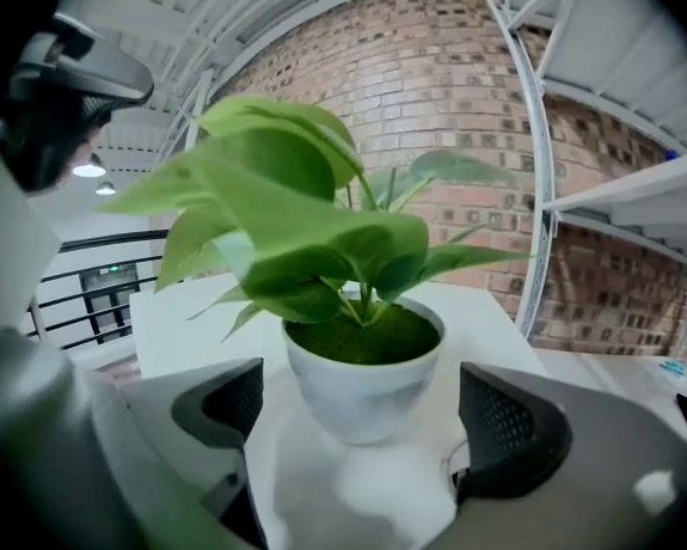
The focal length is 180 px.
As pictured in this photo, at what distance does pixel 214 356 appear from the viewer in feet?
0.679

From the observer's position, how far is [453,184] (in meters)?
0.436

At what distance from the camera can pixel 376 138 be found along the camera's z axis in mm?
521

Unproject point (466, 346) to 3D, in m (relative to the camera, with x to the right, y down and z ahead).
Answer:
(0.175, 0.104, 0.216)

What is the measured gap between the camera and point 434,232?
491 millimetres

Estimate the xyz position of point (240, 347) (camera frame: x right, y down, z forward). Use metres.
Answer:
(-0.147, 0.102, 0.231)

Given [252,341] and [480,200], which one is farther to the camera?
[480,200]

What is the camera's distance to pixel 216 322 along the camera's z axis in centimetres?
29.0

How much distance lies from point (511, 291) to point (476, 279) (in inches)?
4.61

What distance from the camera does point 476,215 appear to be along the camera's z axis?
16.55 inches

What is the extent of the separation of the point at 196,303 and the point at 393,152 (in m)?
0.697

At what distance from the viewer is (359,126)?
0.543 meters

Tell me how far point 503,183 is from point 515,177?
0.138 feet

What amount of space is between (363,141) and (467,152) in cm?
34.7

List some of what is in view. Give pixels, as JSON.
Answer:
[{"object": "white round pot", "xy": [363, 378]}]

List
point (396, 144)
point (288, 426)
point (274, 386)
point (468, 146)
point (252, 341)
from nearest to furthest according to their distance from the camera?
1. point (288, 426)
2. point (274, 386)
3. point (252, 341)
4. point (468, 146)
5. point (396, 144)

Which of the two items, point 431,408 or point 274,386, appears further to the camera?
point 274,386

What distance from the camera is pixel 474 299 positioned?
373 mm
